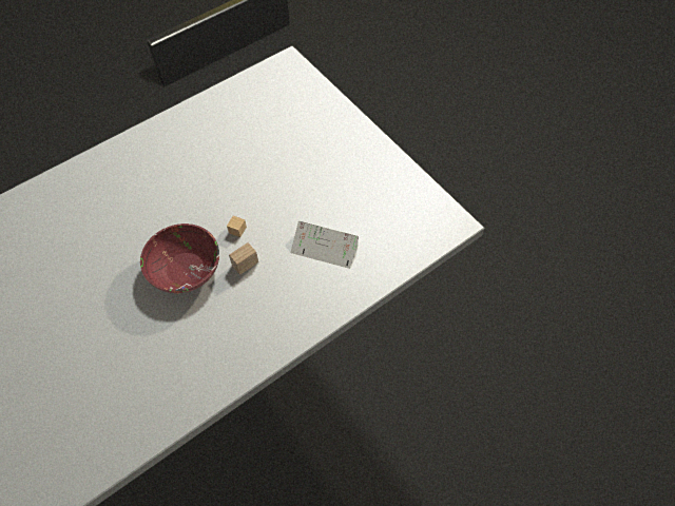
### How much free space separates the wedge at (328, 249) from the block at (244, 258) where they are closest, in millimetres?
roughly 60 millimetres

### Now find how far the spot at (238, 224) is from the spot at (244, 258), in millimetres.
roughly 86 millimetres

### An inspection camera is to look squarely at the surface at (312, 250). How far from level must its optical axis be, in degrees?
roughly 56 degrees

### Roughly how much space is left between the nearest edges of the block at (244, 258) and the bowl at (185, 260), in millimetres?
roughly 16 millimetres

